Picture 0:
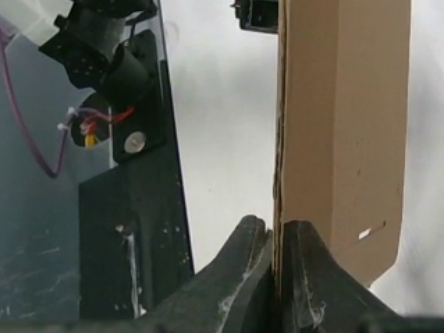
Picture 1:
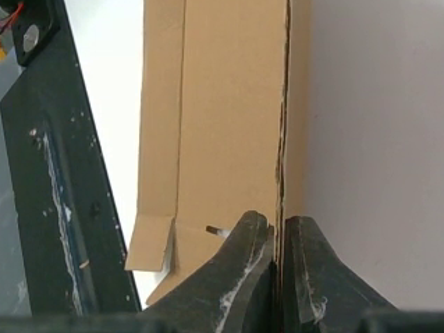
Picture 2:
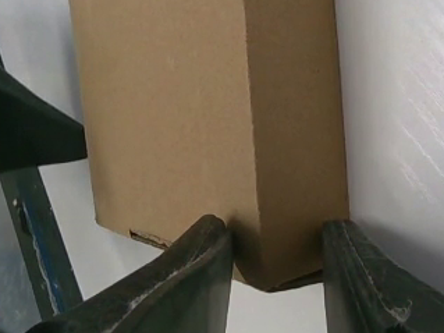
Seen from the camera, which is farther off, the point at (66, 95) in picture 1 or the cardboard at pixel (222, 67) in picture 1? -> The point at (66, 95) in picture 1
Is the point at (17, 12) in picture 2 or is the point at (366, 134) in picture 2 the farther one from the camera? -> The point at (17, 12) in picture 2
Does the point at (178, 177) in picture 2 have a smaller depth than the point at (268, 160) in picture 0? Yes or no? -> Yes
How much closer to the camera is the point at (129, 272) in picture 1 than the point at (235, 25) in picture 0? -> 10.2in
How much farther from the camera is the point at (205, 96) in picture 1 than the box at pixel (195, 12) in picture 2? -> 8.0in
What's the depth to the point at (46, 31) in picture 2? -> 15.5in
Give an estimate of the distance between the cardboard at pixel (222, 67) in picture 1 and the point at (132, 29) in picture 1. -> 6.5in
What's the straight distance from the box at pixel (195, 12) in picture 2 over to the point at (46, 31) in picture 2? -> 10.7in
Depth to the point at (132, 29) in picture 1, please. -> 18.9in
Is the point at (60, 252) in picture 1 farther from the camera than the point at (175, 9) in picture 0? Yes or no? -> No
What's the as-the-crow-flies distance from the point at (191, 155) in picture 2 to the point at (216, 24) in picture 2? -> 1.6in
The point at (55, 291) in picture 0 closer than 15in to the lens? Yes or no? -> No
